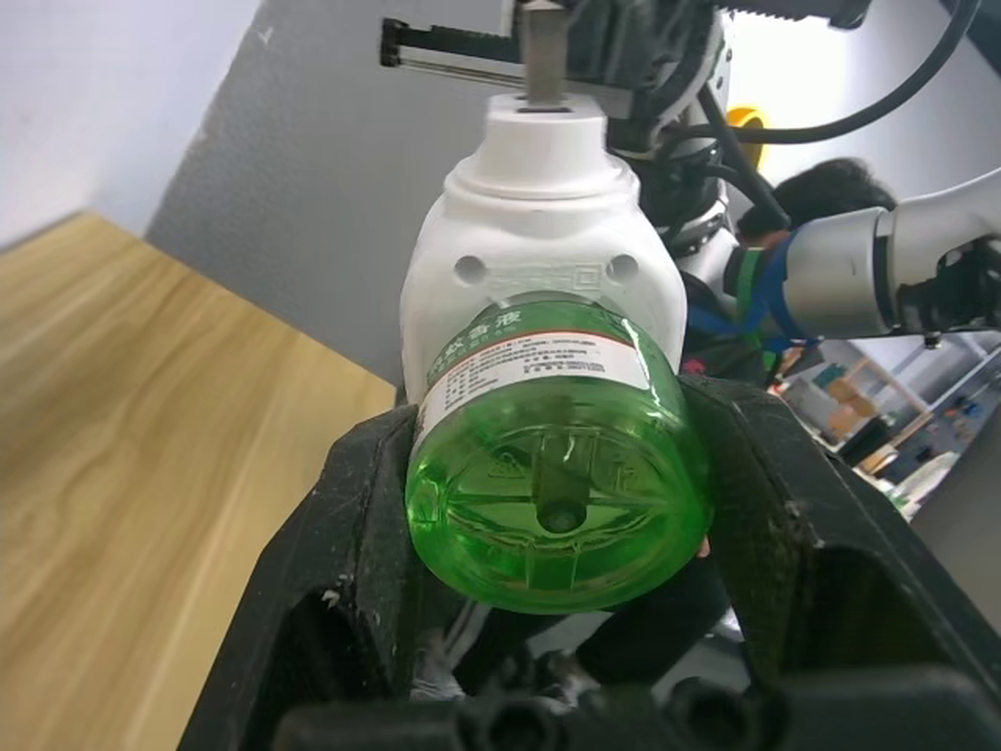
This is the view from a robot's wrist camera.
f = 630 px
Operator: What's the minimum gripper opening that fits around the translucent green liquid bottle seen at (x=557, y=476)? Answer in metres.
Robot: Around 0.038 m, I'd say.
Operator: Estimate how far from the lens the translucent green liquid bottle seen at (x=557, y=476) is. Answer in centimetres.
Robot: The camera is 8.2 cm from the translucent green liquid bottle seen at (x=557, y=476).
